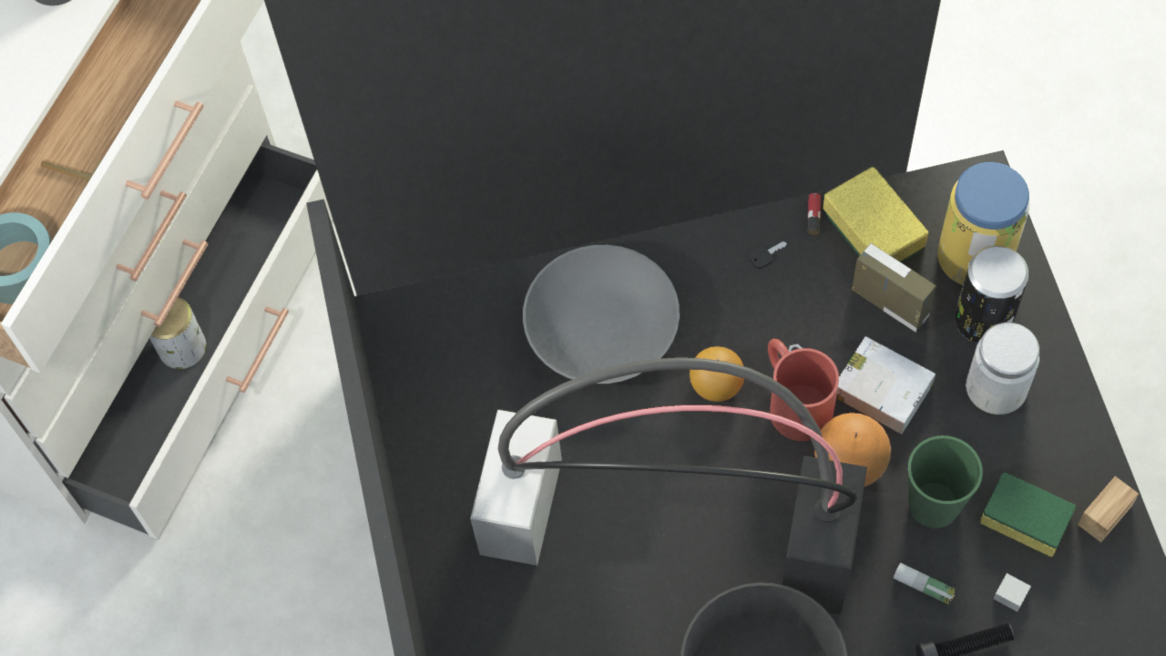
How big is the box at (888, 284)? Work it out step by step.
True size: about 9.9 cm
Edges: (856, 263), (929, 311)
Size in pixels = sqrt((929 - 856)^2 + (311 - 263)^2) = 87 px
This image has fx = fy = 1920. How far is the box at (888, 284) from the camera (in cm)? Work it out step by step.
Depth = focal length * true size / size in pixels = 1920 * 9.9 / 87 = 218.5 cm
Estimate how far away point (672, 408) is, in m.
1.963
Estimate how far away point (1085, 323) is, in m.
2.947
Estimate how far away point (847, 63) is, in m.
2.565
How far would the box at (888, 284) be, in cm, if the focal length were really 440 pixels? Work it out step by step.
Depth = focal length * true size / size in pixels = 440 * 9.9 / 87 = 50.1 cm
